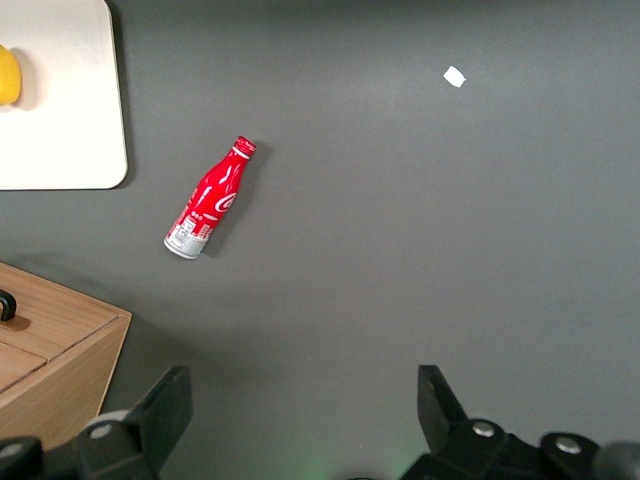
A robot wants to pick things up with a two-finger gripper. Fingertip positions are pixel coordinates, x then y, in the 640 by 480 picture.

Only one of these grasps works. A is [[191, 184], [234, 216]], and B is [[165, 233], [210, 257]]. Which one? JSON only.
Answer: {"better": "A", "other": "off_balance"}

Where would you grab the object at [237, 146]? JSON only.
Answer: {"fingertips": [[193, 182], [236, 211]]}

